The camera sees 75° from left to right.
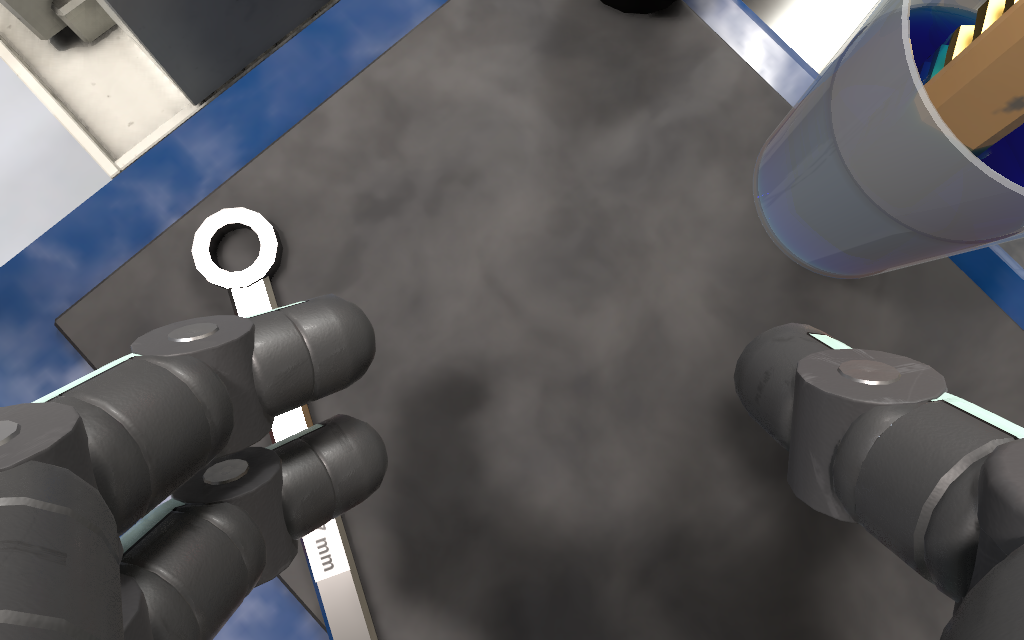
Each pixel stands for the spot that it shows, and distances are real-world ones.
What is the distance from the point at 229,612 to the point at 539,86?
0.714ft

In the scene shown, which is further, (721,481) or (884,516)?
(721,481)

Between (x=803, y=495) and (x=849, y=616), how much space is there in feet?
0.508

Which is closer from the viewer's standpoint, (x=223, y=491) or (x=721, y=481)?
(x=223, y=491)

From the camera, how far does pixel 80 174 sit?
156.5 cm

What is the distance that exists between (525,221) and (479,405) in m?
0.073

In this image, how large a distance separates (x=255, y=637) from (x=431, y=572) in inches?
2.54

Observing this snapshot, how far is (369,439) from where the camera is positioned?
15.1 centimetres

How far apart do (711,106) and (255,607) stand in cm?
25.7

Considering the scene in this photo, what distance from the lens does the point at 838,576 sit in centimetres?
24.3

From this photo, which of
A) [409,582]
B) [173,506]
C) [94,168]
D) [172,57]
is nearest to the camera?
[173,506]

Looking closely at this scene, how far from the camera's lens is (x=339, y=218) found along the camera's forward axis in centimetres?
25.3

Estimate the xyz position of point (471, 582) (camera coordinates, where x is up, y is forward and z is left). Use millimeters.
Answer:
(-93, 235, 14)

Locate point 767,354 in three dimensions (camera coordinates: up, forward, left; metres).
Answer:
(-0.007, 0.139, -0.054)

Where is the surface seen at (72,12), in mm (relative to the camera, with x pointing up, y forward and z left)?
(409, 883, 585)

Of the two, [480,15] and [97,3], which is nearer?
[480,15]

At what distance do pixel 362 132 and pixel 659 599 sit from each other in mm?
207

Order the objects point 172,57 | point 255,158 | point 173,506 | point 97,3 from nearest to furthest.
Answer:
1. point 173,506
2. point 255,158
3. point 172,57
4. point 97,3

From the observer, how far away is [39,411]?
0.093 metres

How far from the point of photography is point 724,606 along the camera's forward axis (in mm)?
239

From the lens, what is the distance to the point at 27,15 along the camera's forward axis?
863 millimetres

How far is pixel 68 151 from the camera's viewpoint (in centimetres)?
157.2

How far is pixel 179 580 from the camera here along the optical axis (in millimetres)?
109
